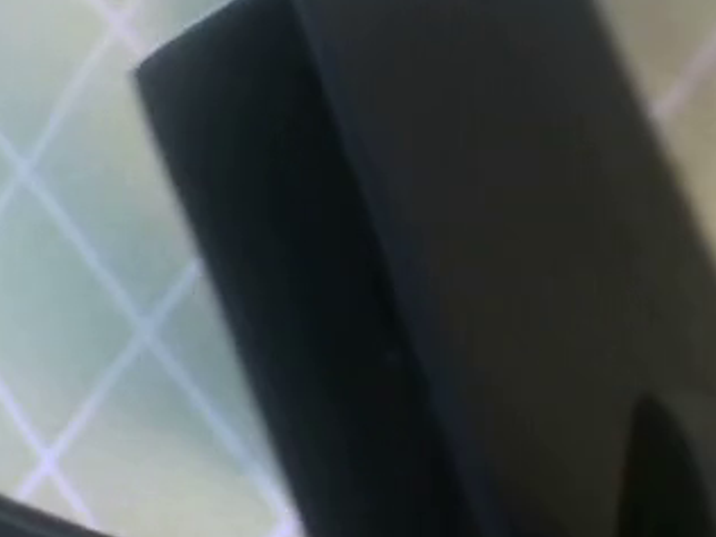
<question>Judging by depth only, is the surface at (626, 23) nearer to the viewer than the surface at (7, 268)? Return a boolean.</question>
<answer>true</answer>
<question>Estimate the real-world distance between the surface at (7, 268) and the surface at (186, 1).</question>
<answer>about 0.074 m</answer>
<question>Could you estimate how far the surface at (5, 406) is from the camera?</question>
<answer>about 0.302 m</answer>
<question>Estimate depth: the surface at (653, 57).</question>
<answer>about 0.224 m</answer>
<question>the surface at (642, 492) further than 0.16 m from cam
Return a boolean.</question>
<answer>false</answer>
